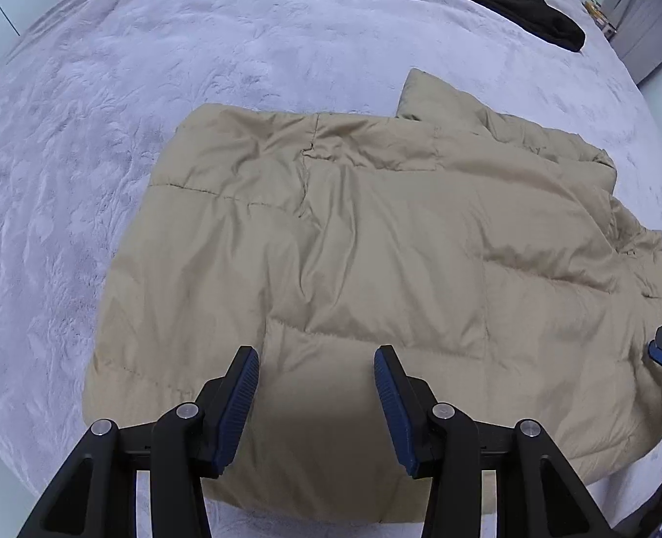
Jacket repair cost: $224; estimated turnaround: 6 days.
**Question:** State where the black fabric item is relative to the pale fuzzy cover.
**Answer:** The black fabric item is on top of the pale fuzzy cover.

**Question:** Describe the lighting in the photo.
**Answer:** Fairly even, soft lighting

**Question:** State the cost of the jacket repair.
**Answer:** The jacket repair costs $224.

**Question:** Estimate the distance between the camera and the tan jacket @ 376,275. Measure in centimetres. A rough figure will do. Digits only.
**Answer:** 15

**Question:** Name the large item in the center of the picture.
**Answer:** Tan puffer jacket

